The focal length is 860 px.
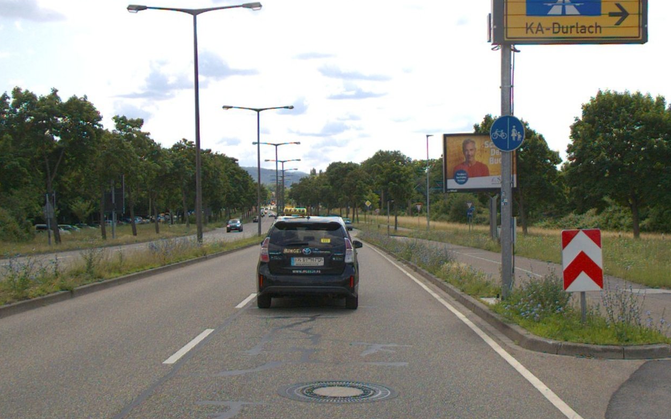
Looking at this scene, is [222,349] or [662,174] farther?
[662,174]

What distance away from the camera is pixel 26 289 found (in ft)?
48.8

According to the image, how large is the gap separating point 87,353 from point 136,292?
28.9ft

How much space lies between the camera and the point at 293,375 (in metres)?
8.59

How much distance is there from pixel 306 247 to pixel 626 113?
61915 millimetres

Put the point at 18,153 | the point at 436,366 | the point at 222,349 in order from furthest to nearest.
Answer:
the point at 18,153, the point at 222,349, the point at 436,366

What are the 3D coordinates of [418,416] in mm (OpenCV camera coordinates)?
(666, 1571, 6834)

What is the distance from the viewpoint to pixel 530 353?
10109mm

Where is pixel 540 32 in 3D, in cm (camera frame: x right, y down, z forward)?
(346, -285, 1445)

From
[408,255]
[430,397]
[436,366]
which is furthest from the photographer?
[408,255]

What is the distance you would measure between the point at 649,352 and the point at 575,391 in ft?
9.30

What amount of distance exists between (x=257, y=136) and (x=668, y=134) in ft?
106

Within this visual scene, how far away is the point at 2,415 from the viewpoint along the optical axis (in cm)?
677

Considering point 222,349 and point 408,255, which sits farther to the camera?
point 408,255

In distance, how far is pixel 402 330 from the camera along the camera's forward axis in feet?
39.9

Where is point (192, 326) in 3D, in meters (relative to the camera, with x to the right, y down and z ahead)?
(-2.06, 1.61, 12.46)

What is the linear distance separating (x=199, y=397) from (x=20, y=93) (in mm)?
54008

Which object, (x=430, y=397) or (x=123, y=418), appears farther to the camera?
(x=430, y=397)

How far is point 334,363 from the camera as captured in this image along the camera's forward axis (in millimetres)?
9329

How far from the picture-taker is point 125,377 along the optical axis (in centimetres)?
843

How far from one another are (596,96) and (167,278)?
56573 mm

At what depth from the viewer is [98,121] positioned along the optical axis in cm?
6009

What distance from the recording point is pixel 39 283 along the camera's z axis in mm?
17169
